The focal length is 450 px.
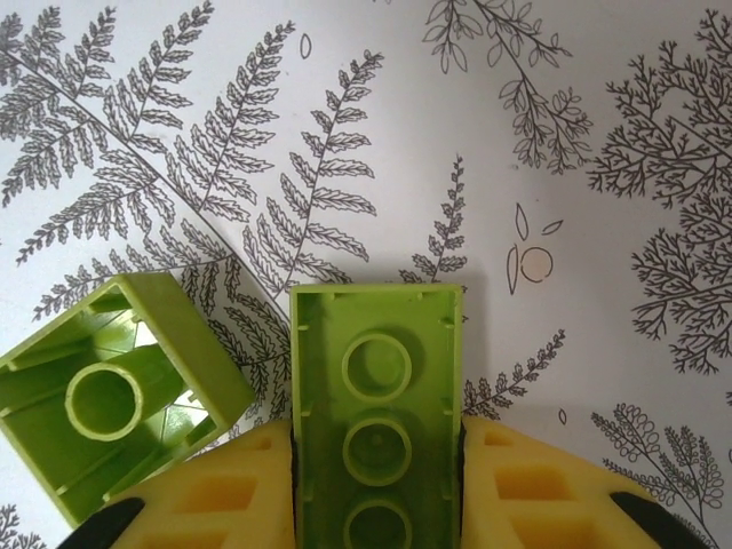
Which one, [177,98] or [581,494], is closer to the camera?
[581,494]

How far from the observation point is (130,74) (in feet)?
0.313

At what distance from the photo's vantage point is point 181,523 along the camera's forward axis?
0.191 feet

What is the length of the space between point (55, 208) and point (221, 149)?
0.127 ft

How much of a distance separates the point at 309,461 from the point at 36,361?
0.054m

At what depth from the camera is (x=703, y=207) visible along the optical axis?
96mm

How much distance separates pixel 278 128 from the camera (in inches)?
3.76

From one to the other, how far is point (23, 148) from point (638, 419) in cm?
14.6

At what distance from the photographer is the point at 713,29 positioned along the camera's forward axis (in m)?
0.095

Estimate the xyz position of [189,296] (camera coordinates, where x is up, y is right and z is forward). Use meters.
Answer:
(-0.005, -0.039, 0.096)

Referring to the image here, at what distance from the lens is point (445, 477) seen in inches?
3.50

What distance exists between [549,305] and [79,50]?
115 mm

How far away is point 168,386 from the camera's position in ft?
0.276

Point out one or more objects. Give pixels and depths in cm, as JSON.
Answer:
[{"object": "long brick", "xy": [378, 379], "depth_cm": 8.9}]

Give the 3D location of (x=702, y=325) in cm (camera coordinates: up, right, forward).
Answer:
(-1.1, 7.3, 9.6)

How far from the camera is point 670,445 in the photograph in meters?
0.097
